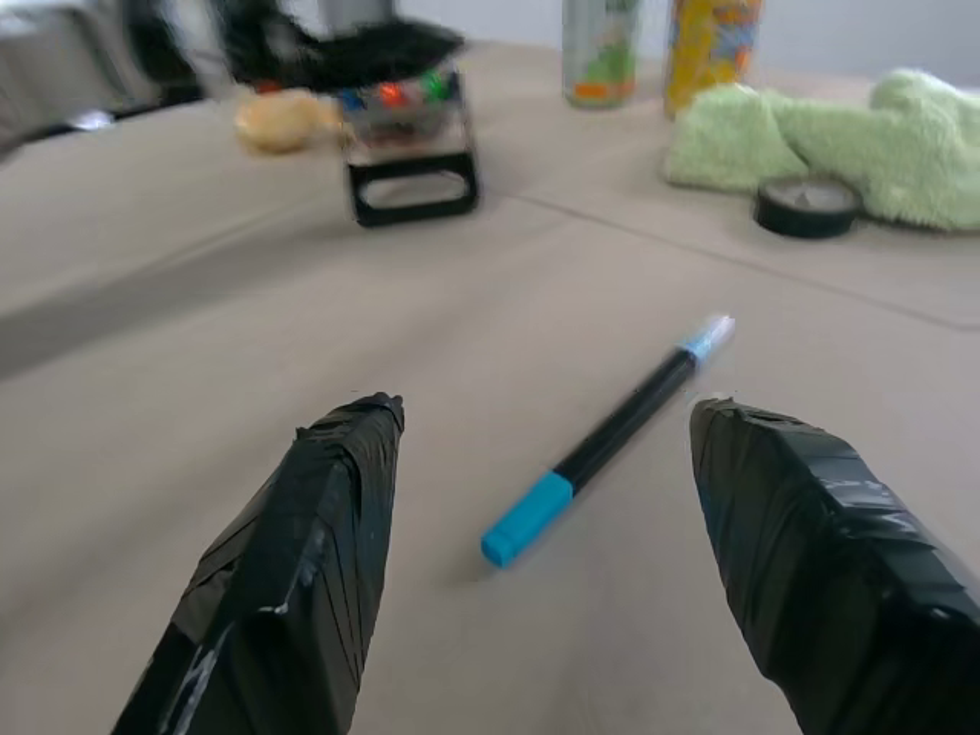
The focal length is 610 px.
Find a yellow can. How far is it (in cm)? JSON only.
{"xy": [712, 31], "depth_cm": 39.3}
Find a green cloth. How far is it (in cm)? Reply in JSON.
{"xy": [907, 149], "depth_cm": 28.2}
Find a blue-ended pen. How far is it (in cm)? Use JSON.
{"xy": [548, 496], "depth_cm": 17.7}
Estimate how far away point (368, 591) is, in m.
0.077
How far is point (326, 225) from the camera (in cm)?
35.1
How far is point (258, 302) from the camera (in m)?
0.290
